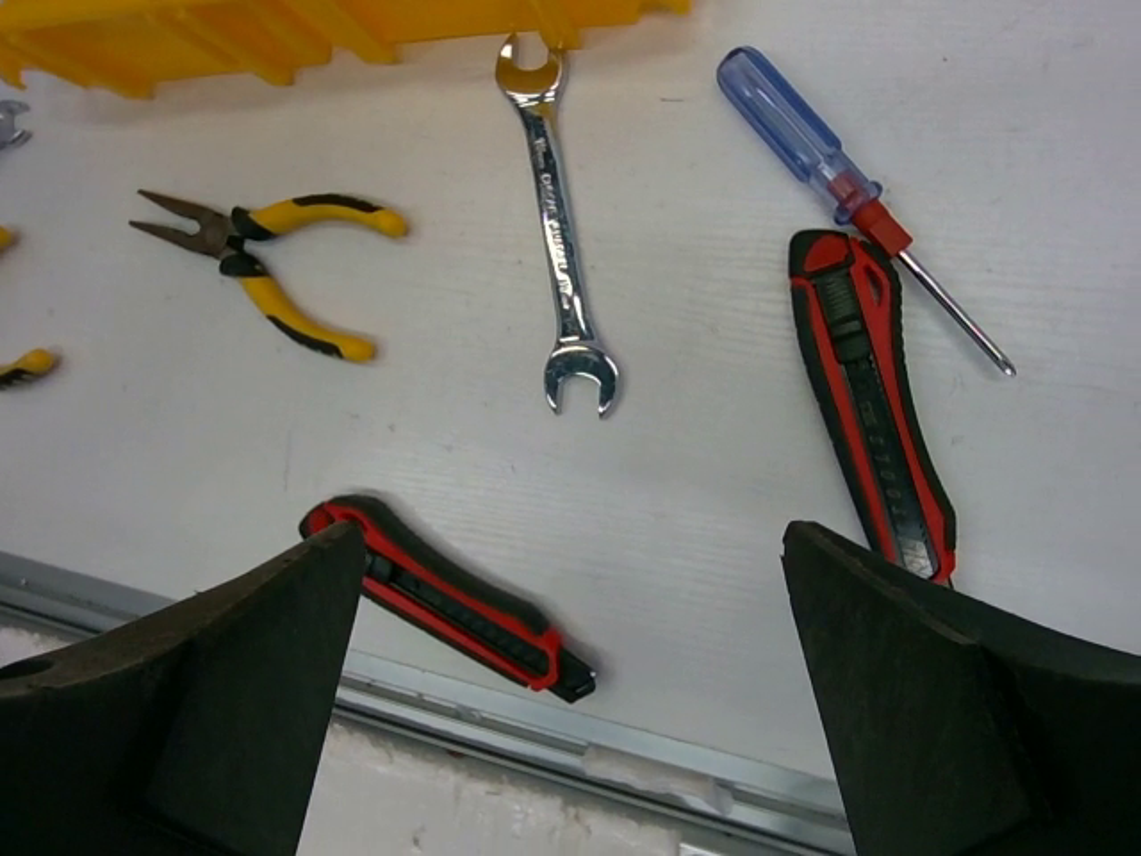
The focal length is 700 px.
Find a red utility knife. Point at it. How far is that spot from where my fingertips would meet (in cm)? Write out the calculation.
Where the fingertips would meet: at (569, 543), depth ≈ 14.9 cm
Red utility knife: at (845, 280), depth ≈ 26.1 cm
Forward = object depth - fingertip depth = 26.1 - 14.9 = 11.2 cm
Right of the fingertips ≈ 10.1 cm
Down from the fingertips ≈ -8.0 cm
Distance = sqrt(forward^2 + right^2 + down^2) = sqrt(11.2^2 + 10.1^2 + (-8.0)^2) = 17.1 cm
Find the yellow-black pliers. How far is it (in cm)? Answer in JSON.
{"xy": [220, 236], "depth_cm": 34.7}
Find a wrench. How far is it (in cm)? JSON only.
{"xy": [532, 90], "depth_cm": 30.6}
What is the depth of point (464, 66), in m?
0.318
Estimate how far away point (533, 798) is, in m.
0.317
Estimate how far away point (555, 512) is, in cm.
31.5
